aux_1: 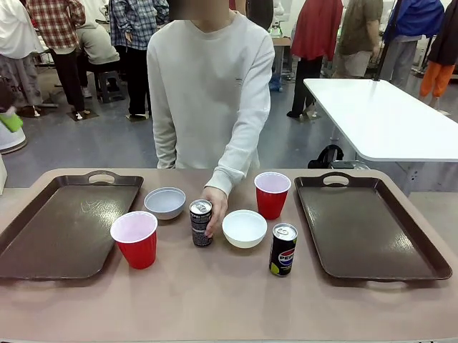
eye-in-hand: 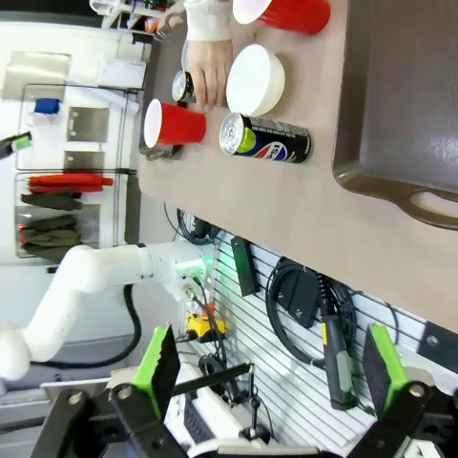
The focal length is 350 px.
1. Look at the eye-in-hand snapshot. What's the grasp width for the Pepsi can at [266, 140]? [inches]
1.9 inches
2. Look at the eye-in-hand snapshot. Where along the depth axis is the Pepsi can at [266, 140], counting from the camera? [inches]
16.0 inches
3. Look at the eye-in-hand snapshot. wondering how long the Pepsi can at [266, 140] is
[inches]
4.8 inches
